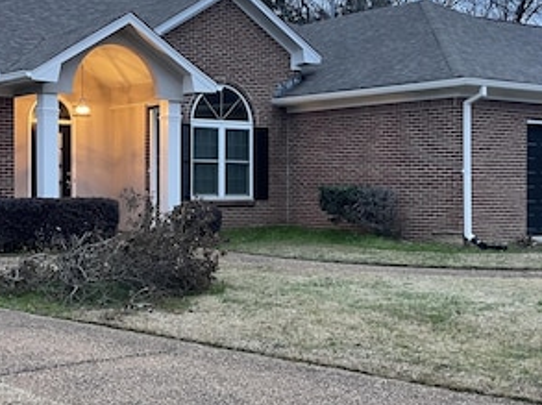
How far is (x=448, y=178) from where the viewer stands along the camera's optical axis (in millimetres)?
16537

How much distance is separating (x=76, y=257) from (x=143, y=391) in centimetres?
402

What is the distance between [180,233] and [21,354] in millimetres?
3685

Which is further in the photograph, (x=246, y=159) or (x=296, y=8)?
(x=296, y=8)

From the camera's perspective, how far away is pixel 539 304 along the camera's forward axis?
9.81 meters

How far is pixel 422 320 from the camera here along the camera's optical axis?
8530 millimetres

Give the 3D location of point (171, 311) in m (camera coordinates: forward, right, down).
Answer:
(8.65, -0.96, 1.05)

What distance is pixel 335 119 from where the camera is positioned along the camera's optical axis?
18504 mm

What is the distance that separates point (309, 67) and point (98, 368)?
571 inches

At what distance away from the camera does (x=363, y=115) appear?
17954 mm

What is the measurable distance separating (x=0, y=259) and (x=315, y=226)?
302 inches

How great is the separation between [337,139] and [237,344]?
11.7 m

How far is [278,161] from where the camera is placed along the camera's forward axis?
1925cm

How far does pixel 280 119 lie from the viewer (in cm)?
1923

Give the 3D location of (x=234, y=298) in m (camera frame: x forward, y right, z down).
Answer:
(9.58, -0.39, 1.01)

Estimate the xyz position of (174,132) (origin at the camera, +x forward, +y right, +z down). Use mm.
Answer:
(16303, -1742, -1274)

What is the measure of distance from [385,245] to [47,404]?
1165 cm

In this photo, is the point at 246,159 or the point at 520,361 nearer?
the point at 520,361

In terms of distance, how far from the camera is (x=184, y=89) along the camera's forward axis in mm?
16361

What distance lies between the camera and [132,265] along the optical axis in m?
9.32

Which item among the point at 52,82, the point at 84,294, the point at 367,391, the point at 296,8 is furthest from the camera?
the point at 296,8

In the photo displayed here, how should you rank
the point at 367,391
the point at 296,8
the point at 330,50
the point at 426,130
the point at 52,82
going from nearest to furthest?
the point at 367,391 → the point at 52,82 → the point at 426,130 → the point at 330,50 → the point at 296,8

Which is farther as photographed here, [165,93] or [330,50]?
[330,50]
